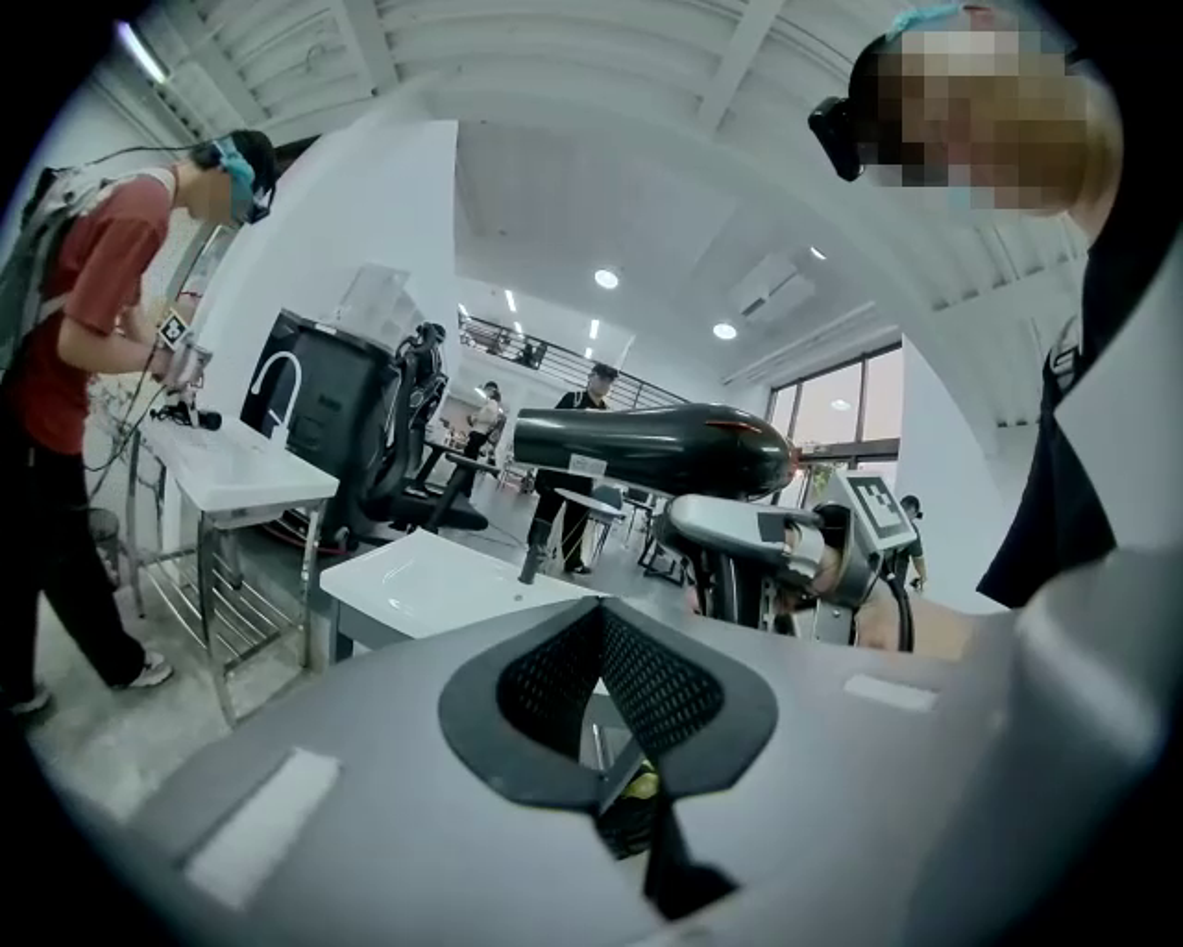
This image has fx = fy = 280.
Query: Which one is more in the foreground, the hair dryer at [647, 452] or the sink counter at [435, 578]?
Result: the hair dryer
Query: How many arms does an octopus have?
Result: An octopus has eight arms.
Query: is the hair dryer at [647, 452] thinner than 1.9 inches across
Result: no
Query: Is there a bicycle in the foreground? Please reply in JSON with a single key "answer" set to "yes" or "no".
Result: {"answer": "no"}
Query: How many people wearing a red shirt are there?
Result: Just one
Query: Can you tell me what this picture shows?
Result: It is a fisheye view of a bright, white-walled workspace where people wearing headgear stand near white tables, with a dark hair dryer held up in front of the camera.
